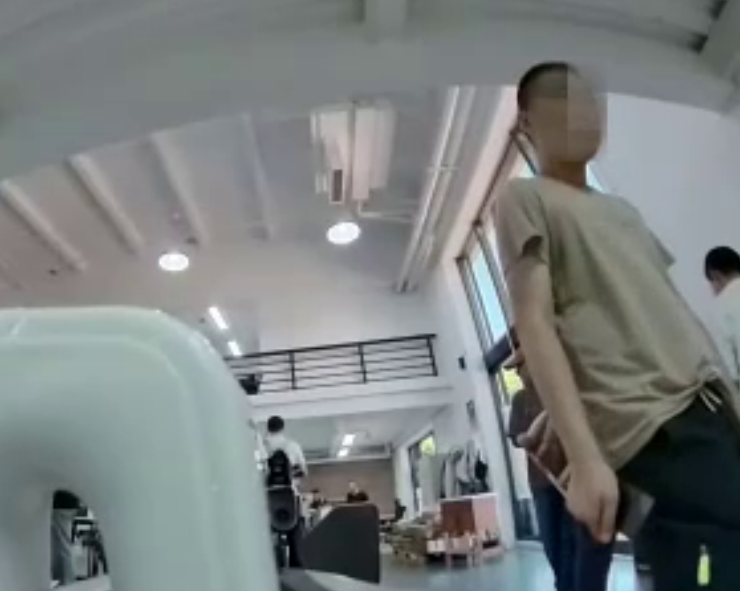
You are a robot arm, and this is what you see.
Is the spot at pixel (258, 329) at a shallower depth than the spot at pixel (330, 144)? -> no
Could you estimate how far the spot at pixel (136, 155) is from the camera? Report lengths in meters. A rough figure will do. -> 5.1
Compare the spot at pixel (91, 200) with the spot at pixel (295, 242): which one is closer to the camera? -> spot at pixel (91, 200)
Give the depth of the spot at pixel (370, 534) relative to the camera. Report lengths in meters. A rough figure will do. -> 1.6
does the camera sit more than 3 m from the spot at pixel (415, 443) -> yes
